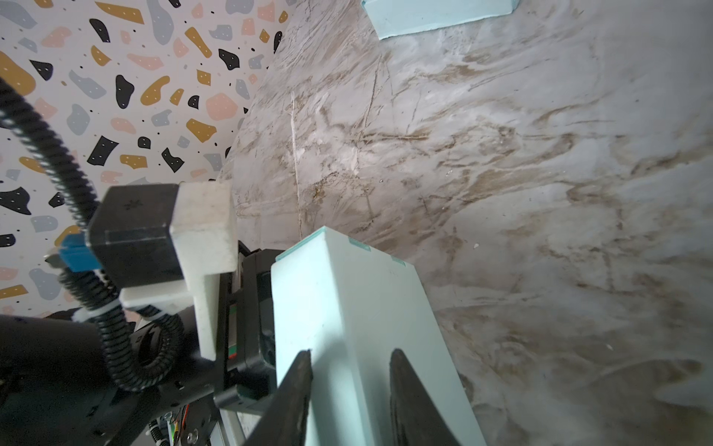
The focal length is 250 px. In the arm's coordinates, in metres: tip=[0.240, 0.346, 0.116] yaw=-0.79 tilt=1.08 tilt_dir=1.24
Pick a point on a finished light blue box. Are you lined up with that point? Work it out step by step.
Finished light blue box: at (397, 17)
Spot straight below the gripper: (347, 363)
Error right in the image ~ 0.013 m
Error up in the image ~ 0.298 m
Image right, in the arm's axes = (cos(yaw), sin(yaw)) = (cos(-0.79), sin(-0.79)) = (0.704, -0.710)
Image up, in the arm's axes = (-sin(yaw), cos(yaw)) = (0.710, 0.704)
Move = error right * image right + error up * image up = 0.013 * (0.704, -0.710) + 0.298 * (0.710, 0.704) = (0.221, 0.201) m
Target = tip + move = (0.240, 0.346) + (0.221, 0.201) = (0.461, 0.547) m
Length of the move = sqrt(0.221**2 + 0.201**2) = 0.299 m
Lined up (within 0.02 m)? 0.299 >= 0.02, so no
